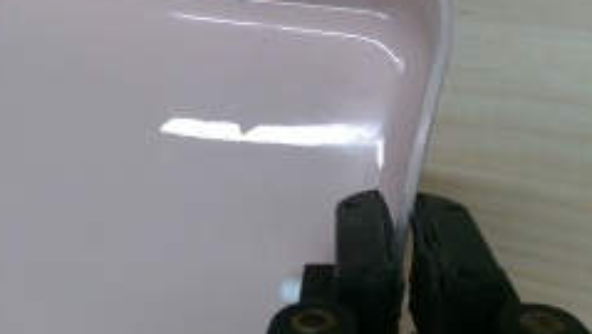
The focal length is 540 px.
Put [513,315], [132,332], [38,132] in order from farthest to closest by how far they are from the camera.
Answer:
[38,132] > [132,332] > [513,315]

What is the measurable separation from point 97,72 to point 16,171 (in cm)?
5.2

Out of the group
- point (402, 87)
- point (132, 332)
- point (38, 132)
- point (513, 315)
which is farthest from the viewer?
point (38, 132)

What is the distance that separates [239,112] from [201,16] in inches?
1.54

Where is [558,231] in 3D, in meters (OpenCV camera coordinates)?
(0.098, 0.024, 0.191)

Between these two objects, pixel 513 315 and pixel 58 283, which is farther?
pixel 58 283

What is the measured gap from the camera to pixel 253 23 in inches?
7.76

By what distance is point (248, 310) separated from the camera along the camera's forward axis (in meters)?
0.19

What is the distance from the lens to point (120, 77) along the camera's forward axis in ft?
0.70

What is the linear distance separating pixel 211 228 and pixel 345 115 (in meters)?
0.06

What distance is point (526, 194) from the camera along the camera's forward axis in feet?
0.64

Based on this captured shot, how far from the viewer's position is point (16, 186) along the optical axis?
222mm

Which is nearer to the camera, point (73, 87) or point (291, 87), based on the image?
point (291, 87)

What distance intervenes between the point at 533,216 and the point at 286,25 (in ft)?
0.38

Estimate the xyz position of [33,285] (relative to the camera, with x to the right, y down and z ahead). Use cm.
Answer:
(-10.0, 4.6, 21.4)

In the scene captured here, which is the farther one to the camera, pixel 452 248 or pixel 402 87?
pixel 402 87

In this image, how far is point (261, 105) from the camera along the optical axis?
0.632 feet

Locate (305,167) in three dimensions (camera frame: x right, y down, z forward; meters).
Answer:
(0.004, 0.000, 0.185)

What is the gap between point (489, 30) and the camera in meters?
0.21

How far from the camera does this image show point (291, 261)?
18.2 centimetres

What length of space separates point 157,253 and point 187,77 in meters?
0.07

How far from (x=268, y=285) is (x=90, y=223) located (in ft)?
0.25

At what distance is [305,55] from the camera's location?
0.620 ft
